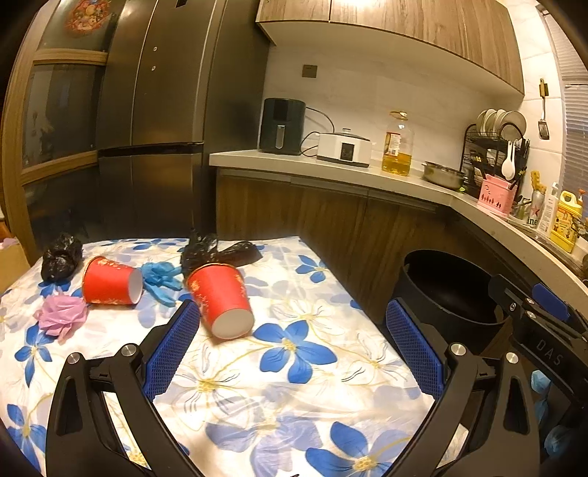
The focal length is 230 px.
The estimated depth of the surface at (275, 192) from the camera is 872 mm.
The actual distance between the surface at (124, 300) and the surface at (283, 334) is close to 225 mm.
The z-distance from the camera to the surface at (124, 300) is 240 mm.
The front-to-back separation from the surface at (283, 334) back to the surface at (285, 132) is 767 mm.
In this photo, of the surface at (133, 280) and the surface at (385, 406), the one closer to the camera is the surface at (385, 406).
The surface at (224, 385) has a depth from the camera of 191 mm.
